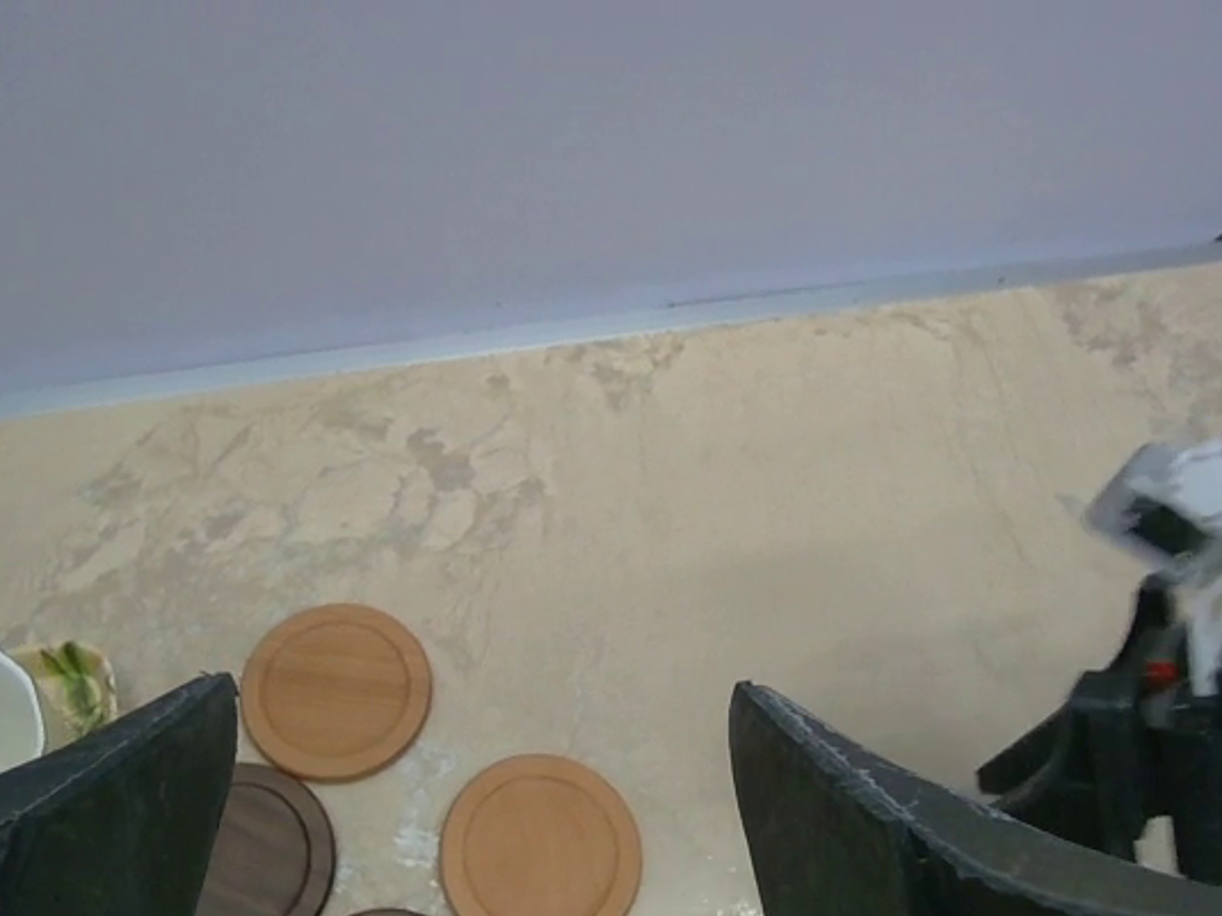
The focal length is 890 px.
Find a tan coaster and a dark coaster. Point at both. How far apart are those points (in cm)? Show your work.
Tan coaster: at (540, 839), depth ≈ 39.8 cm
Dark coaster: at (270, 873), depth ≈ 37.9 cm
Difference in the image plane ≈ 11.6 cm
Depth difference = 39.8 - 37.9 = 1.9 cm
Total distance = √(difference in the image plane² + depth difference²) = √(11.6² + 1.9²) = 11.8 cm
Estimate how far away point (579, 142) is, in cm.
49.0
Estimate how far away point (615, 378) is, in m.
0.554
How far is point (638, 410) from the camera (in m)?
0.542
